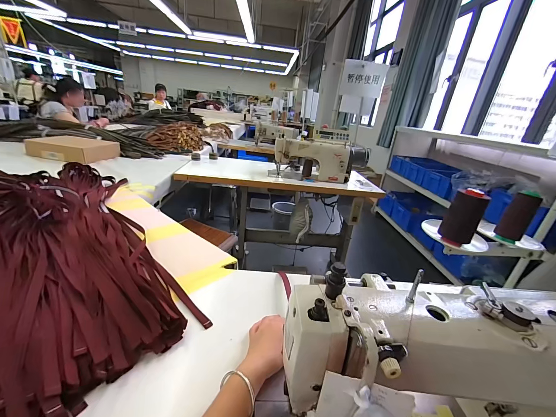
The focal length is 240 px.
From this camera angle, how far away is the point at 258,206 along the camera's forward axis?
2807 millimetres

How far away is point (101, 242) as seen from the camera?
0.61 metres

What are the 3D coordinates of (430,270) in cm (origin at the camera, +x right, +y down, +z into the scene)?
(136.0, 54.8, 217.9)

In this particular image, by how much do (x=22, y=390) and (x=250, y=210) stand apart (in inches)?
99.86

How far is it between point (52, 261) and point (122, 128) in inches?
84.09

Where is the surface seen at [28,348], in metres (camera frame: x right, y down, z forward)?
(-0.350, 0.196, 0.343)

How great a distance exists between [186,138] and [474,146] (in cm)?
238.6

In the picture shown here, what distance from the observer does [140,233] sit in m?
0.71

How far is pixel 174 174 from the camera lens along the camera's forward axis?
1304mm

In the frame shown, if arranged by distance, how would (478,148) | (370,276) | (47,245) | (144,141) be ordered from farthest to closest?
(478,148) > (144,141) > (47,245) > (370,276)

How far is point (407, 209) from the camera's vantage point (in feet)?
7.81

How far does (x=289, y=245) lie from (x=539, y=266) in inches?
53.25

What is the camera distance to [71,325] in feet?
1.28

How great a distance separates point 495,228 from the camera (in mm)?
556

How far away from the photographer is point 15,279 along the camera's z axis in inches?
17.74

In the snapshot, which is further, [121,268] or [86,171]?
[86,171]

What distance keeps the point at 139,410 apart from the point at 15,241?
1.642ft

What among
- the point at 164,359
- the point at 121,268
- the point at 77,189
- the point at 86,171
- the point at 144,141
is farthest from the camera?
the point at 144,141

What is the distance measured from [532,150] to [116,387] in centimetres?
221.3

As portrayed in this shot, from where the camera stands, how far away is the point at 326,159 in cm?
146.8

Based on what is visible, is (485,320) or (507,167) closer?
(485,320)

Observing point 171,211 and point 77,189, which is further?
point 171,211

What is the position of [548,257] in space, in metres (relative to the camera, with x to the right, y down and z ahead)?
(1.302, 0.237, 1.178)
